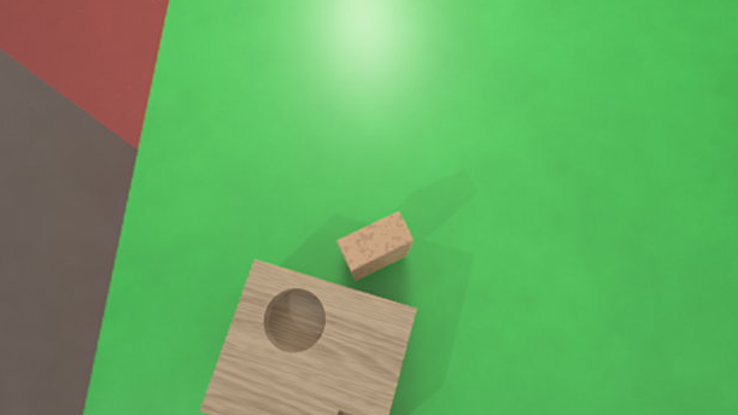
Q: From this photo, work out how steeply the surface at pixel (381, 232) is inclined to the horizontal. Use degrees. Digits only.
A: 0
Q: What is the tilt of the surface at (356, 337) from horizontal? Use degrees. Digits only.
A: 0
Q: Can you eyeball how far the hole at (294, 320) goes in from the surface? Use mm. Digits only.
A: 17
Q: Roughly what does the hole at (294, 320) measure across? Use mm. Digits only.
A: 37
